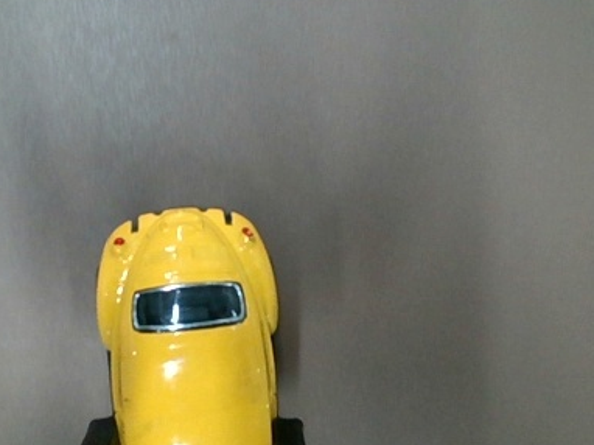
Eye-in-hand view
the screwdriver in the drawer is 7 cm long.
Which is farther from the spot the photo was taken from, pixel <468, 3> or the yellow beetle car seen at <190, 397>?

Pixel <468, 3>.

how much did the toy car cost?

can't tell from the photo

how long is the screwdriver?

the screwdriver is 7 cm long.

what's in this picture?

a shiny yellow toy car seen from above on a plain grey surface, with dark gripper tips on either side of it at the bottom edge.

